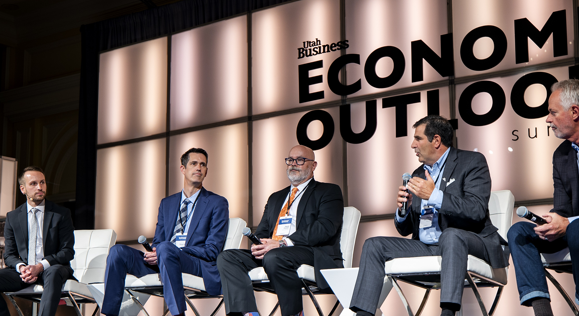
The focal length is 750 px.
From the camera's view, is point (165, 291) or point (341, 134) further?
point (341, 134)

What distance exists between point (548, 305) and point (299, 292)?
1.40m

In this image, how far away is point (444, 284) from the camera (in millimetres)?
3143

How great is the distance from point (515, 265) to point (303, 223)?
4.77 feet

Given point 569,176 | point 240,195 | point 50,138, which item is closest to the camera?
point 569,176

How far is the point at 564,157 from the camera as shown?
3.38 meters

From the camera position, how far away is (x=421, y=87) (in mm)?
5420

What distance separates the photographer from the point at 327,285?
402 centimetres

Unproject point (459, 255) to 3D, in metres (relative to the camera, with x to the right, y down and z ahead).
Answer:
(0.74, 0.43, 3.20)

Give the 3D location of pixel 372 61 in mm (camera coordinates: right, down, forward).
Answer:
(636, -738, 5691)

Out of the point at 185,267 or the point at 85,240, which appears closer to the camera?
the point at 185,267

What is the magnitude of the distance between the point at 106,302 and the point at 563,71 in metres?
3.18

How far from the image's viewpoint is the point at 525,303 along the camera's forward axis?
3.05 metres

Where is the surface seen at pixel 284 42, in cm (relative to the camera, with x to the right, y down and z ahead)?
(-4, -97, 624)

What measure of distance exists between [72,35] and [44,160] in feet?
4.91

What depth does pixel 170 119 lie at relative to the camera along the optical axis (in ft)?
22.5

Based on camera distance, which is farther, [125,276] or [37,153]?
[37,153]

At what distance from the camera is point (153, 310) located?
6680 mm

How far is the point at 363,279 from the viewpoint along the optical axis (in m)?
3.35

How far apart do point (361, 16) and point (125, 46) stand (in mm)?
2583

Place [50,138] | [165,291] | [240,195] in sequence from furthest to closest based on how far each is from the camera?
1. [50,138]
2. [240,195]
3. [165,291]

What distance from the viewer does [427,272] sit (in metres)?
3.40

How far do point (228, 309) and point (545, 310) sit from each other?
67.5 inches
